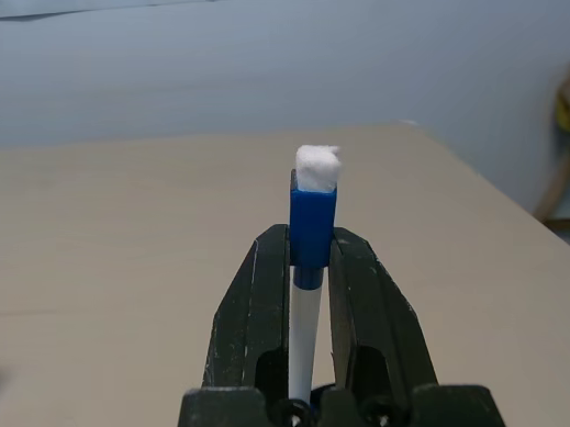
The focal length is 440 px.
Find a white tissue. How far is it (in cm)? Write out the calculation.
Position in the image: (319, 165)
Edge pixels: (295, 168), (339, 168)
Apparent size = 339 − 295 = 44 px
Real size ≈ 1.2 cm
Depth = focal length × real size ÷ apparent size = 440 × 1.2 ÷ 44 = 12.0 cm
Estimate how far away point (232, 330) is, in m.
0.086
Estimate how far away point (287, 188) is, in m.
0.699
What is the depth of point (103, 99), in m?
1.361
